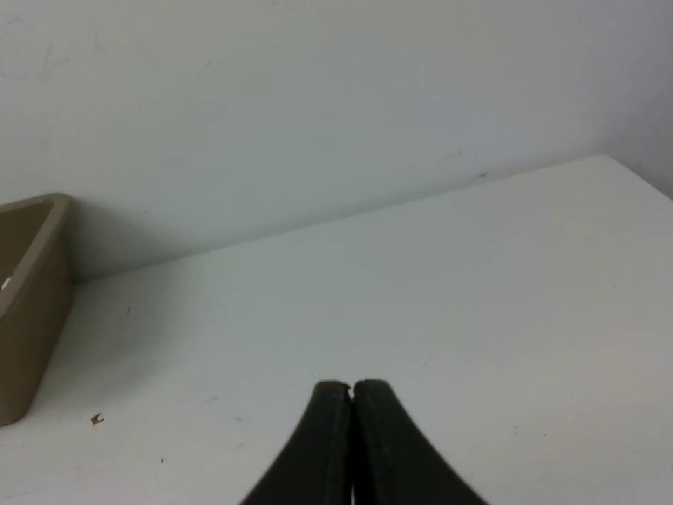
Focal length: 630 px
greater camera distance (the surface at [25, 468], the surface at [502, 156]) = surface at [502, 156]
the surface at [582, 475] z-depth (mm) = 317
true distance the surface at [502, 156] to the surface at [445, 113] (mm) = 76
lens-to-surface at [445, 113] distance (mm) = 581
camera-nearest of the surface at [487, 315] and the surface at [478, 125] = surface at [487, 315]
camera depth of the surface at [287, 212] (mm) = 608
